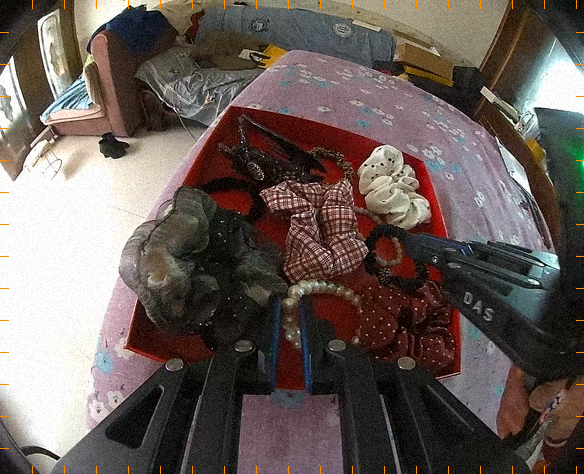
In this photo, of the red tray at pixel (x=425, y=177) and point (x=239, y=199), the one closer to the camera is point (x=239, y=199).
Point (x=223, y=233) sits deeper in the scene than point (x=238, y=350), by 5 cm.
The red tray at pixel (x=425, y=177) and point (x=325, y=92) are 24 cm apart.
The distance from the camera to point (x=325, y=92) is 33 cm.
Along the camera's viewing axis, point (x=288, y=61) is 39 cm out.
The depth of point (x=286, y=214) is 16 cm.
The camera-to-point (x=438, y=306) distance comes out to 14 cm.
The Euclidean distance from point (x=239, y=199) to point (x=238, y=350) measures 14 cm.
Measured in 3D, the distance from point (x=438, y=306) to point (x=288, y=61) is 54 cm.
